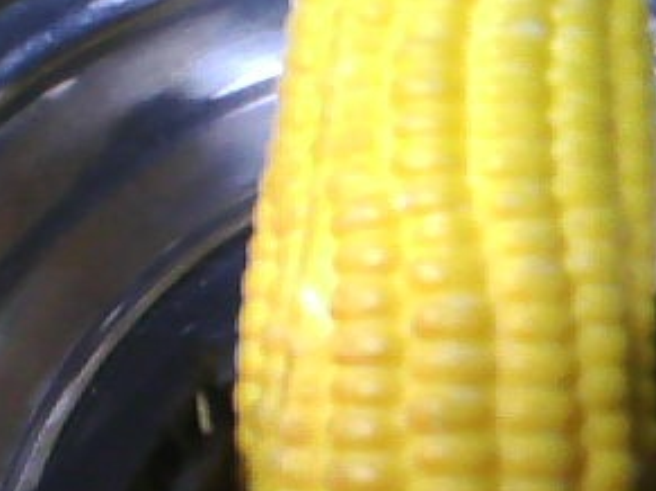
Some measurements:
How far back from the spot at pixel (474, 88) is the spot at pixel (41, 66) along the optical axis? [mm] Leave out the unit.
=> 117
What's the camera depth reading for the corn at (470, 210)? [mm] Leave out the unit.
=> 99
I want to know how far the spot at pixel (156, 100) is from the camera. [mm] Leave out the unit.
=> 228
I'd like the distance from the camera to the spot at pixel (352, 235). [mm] Leave out the unit.
=> 100
i need the depth for the spot at pixel (233, 320)
[mm] Leave out the unit.
=> 248
Looking at this photo, what's the depth of the spot at pixel (14, 332)? [mm] Leave out the unit.
=> 232
Quick one: depth of the spot at pixel (368, 118)? [mm] Leave out the unit.
=> 103
